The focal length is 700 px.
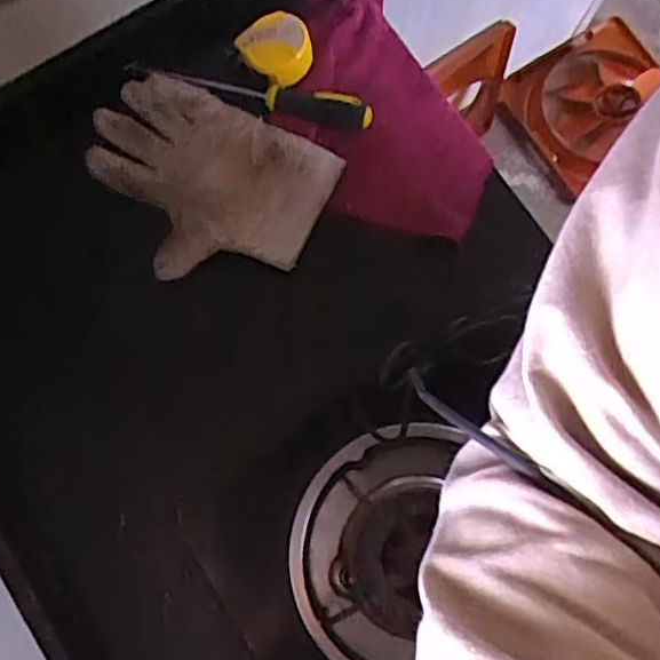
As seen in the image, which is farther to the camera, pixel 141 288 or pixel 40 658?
pixel 141 288

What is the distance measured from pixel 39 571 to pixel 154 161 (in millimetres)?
384

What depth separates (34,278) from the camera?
69.4 centimetres

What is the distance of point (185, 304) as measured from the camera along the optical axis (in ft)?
2.311

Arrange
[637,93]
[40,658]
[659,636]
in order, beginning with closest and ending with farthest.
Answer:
[659,636]
[40,658]
[637,93]

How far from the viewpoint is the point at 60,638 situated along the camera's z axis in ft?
1.866

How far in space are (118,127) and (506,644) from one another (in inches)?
23.57

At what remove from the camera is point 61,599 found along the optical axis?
58.2cm

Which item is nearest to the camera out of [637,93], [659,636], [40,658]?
[659,636]

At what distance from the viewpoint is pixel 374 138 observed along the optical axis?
28.05 inches

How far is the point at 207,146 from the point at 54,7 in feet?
0.859

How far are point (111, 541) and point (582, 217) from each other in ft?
1.677

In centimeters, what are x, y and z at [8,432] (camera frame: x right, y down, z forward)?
(-34.0, 10.9, 72.6)

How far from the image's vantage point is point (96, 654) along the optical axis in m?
0.577

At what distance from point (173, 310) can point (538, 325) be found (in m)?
0.511

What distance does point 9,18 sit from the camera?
2.128 feet

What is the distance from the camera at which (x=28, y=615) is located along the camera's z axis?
56.2cm

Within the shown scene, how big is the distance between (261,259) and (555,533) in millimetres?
471

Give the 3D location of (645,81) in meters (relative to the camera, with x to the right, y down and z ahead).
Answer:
(0.693, -0.546, 1.572)

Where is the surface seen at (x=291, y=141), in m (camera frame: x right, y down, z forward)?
(-0.038, -0.185, 0.685)

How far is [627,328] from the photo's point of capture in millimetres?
241

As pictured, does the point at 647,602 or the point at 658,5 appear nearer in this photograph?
the point at 647,602

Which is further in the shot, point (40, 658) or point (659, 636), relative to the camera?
point (40, 658)
